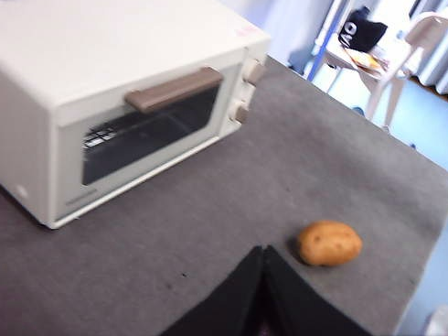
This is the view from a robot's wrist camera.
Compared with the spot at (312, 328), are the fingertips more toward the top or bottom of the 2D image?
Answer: top
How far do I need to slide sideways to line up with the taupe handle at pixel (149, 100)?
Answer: 4.6 inches to the left
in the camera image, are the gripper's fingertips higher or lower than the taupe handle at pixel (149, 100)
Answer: lower
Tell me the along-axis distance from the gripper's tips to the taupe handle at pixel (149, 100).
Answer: approximately 12.7 inches
